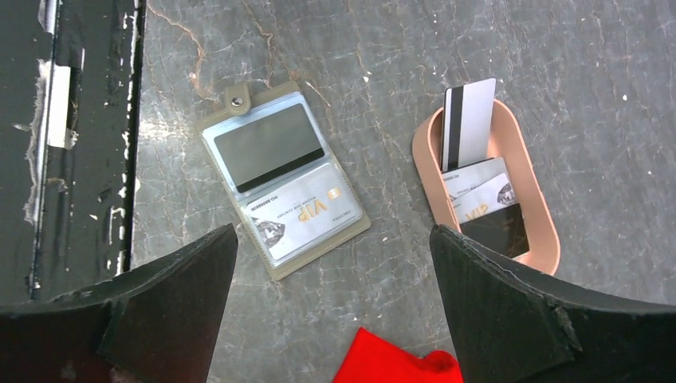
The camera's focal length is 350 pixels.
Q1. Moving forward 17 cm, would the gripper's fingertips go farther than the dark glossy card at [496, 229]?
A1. Yes

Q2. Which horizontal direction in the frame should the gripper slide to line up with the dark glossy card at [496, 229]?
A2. Right

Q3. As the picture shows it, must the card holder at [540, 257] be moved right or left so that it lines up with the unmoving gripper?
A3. Left

